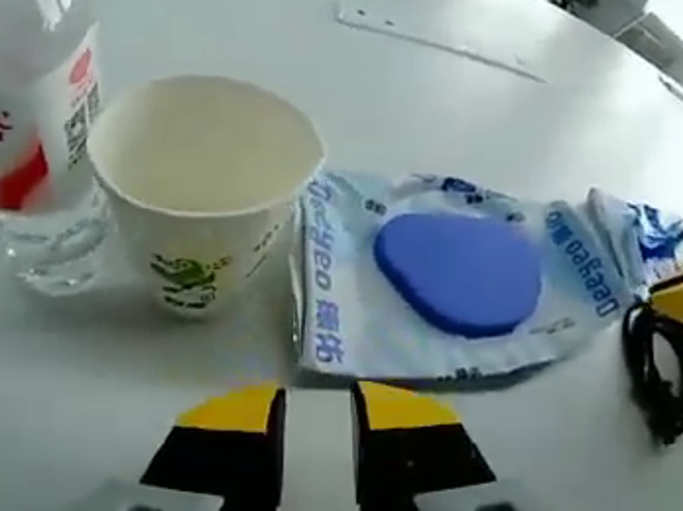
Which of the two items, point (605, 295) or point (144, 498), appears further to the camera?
point (605, 295)

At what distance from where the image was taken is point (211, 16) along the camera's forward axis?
0.31 meters

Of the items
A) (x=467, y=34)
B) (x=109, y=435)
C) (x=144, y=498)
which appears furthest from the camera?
(x=467, y=34)

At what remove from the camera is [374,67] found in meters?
0.33

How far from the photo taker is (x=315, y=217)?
19.0 cm

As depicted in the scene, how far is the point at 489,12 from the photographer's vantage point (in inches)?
22.68

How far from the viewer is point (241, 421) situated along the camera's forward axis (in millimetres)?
93

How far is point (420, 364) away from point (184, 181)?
0.12 meters

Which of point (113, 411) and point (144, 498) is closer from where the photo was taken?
point (144, 498)

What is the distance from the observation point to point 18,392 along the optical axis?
4.81 inches

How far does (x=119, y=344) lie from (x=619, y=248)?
0.34 metres

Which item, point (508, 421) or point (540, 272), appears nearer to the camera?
point (508, 421)

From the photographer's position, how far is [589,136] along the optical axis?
410 mm

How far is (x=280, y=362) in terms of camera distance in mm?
170

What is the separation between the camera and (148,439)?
0.441 ft

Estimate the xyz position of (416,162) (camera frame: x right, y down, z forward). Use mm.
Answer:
(51, -62, 271)

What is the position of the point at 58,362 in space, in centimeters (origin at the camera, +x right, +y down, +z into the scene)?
(-11.2, 4.7, 13.6)

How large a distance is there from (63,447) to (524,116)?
0.44 metres

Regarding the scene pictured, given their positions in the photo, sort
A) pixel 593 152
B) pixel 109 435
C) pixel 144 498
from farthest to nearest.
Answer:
pixel 593 152
pixel 109 435
pixel 144 498

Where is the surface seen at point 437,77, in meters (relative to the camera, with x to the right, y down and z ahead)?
(0.093, -0.165, 0.359)

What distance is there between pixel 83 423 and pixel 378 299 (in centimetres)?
14.0

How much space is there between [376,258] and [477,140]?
0.558 ft
